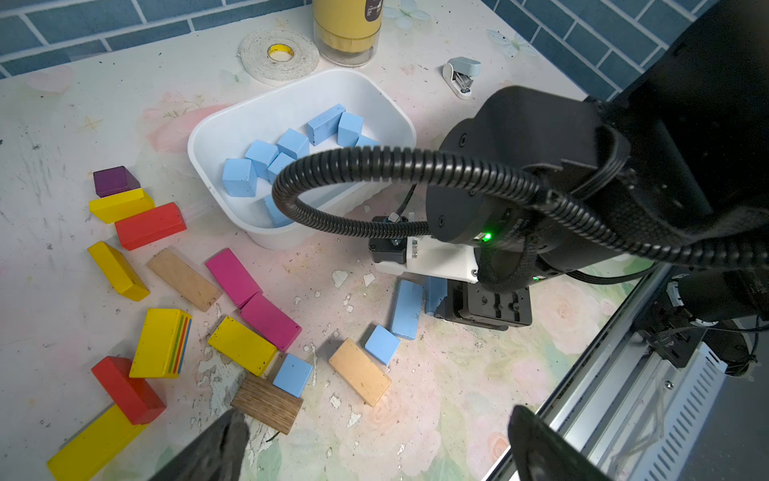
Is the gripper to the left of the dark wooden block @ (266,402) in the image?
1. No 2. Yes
1.

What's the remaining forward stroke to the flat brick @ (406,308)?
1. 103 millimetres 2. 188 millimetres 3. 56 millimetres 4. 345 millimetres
2.

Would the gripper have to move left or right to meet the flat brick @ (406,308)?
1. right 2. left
1.

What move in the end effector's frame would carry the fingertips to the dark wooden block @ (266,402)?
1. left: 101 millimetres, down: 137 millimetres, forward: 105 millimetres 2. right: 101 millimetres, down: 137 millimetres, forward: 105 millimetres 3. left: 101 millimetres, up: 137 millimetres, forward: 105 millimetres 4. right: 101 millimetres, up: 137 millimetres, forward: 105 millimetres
1.

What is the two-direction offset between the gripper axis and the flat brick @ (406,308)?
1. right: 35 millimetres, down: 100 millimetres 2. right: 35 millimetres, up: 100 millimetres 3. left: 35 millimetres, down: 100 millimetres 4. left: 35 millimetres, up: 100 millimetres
1.

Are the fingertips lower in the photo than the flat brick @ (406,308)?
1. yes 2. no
1.

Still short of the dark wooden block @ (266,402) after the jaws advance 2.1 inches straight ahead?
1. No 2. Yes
2.

